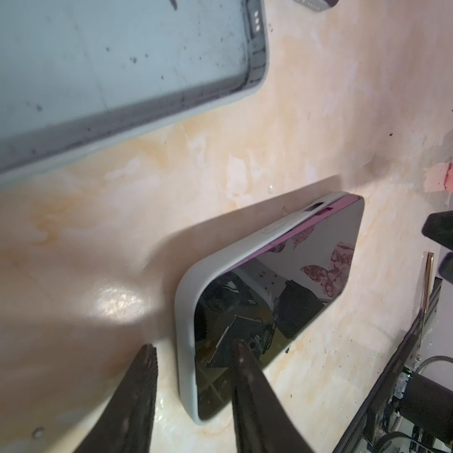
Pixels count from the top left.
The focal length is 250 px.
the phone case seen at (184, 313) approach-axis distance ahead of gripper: 0.8 centimeters
